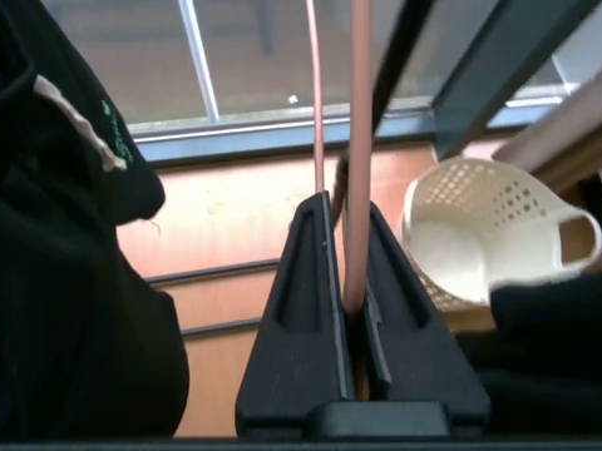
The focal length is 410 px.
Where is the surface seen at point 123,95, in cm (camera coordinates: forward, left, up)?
(122.8, 53.3, 39.1)

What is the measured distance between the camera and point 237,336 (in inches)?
47.00

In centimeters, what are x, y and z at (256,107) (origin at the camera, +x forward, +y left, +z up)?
(134.6, 14.6, 39.2)

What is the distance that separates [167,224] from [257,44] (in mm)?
609

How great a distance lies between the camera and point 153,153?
1332 millimetres

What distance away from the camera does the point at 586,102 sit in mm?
1006

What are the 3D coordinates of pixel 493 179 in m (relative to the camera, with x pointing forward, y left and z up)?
(1.162, -0.556, 0.132)

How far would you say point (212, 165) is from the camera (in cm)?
137.3

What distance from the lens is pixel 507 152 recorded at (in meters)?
1.363

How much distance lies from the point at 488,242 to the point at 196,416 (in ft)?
3.400

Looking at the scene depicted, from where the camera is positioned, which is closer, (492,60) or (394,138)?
(492,60)

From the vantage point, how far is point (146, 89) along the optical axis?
1.214m

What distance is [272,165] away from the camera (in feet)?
4.559

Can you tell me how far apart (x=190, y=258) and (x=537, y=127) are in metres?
1.125

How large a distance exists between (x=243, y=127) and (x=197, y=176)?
0.754 feet

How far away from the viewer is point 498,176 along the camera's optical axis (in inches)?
45.13

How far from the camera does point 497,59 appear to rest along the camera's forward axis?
1071 millimetres

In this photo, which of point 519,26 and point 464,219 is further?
point 464,219

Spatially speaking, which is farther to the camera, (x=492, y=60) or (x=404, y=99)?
(x=404, y=99)

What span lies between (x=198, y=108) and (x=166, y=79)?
160 millimetres

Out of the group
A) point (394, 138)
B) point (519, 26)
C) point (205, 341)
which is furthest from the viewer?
point (394, 138)

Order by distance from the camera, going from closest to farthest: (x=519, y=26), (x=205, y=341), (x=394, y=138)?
1. (x=519, y=26)
2. (x=205, y=341)
3. (x=394, y=138)

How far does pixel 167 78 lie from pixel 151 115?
0.202m
